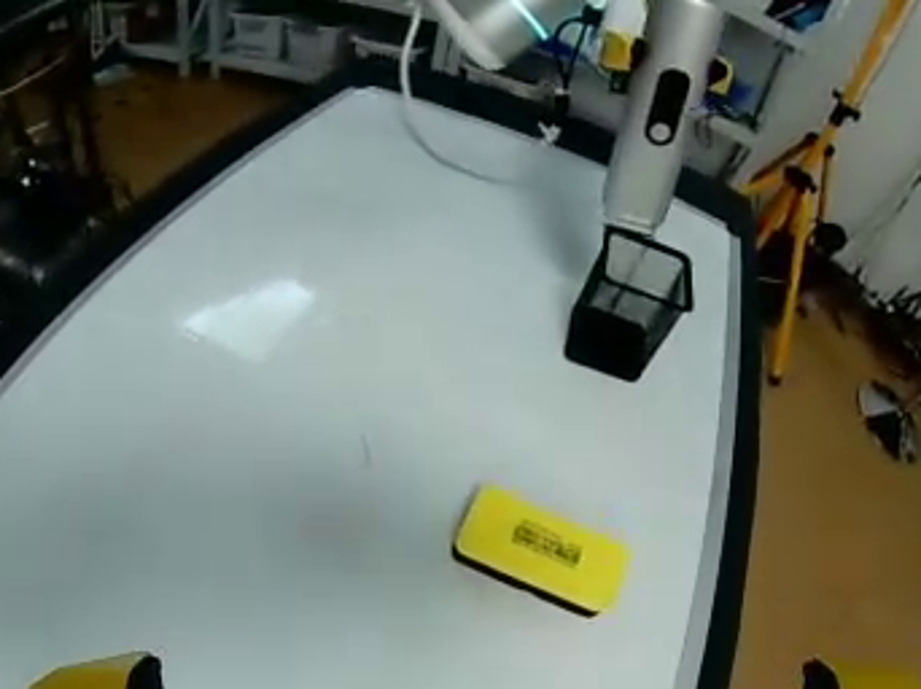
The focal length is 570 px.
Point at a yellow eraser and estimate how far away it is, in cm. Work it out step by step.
Pixel: (526, 545)
Endpoints: (464, 516), (618, 587)
Size in the image = √((618 − 464)² + (587 − 516)²) = 170 px
Real size ≈ 10.9 cm
Depth = focal length × real size / size in the image = 570 × 10.9 / 170 = 36.5 cm
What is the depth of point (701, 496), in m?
0.43
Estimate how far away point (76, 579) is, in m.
0.29
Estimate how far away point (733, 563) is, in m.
0.40
